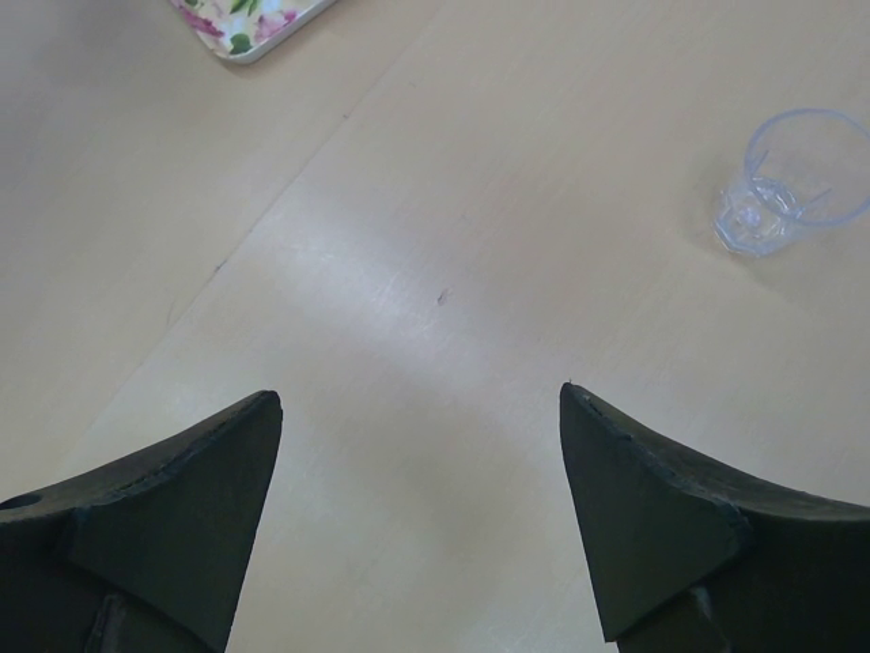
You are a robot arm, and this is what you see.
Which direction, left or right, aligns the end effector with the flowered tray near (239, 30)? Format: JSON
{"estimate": "left"}
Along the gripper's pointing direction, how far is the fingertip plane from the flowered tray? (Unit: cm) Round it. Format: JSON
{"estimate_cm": 35}
